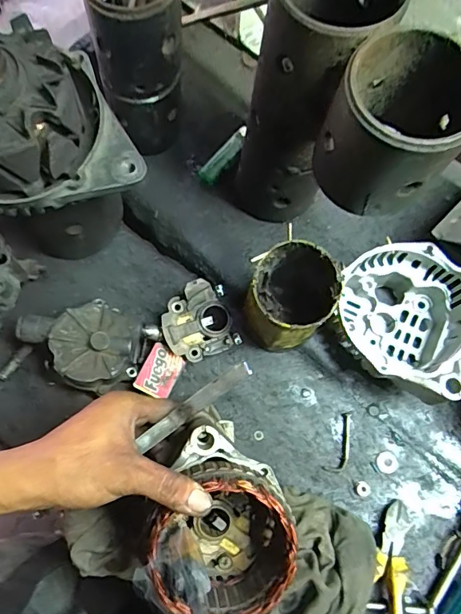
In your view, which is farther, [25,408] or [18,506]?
[25,408]

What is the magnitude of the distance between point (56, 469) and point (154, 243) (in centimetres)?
31.4

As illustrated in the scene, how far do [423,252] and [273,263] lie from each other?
0.145 meters

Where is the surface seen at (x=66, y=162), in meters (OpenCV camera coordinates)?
(-0.129, -0.109, 0.359)

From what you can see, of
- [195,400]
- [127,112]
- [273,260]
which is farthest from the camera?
[127,112]

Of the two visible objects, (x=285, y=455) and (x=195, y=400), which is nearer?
(x=195, y=400)

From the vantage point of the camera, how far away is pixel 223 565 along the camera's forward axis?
371mm

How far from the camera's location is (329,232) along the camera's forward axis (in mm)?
526

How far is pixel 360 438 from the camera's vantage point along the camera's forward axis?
0.457 m

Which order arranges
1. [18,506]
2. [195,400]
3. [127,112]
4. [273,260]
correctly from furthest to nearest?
[127,112]
[273,260]
[195,400]
[18,506]

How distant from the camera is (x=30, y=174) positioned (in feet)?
1.108

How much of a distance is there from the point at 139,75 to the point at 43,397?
32.4 centimetres

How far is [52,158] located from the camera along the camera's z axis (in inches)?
13.35

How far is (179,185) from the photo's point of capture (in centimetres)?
53.3

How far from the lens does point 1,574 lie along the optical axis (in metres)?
0.422

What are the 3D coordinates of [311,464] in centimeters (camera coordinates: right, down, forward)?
(8.1, 16.2, 44.6)

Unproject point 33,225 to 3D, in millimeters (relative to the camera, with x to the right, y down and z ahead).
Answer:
(-187, -73, 423)

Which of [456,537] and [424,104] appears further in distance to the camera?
[456,537]

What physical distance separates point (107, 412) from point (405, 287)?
0.330 m

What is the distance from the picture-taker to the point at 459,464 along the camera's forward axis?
45.8 cm

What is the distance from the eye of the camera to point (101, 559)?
379 millimetres

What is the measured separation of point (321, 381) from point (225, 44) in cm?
41.8

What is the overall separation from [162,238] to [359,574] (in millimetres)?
397
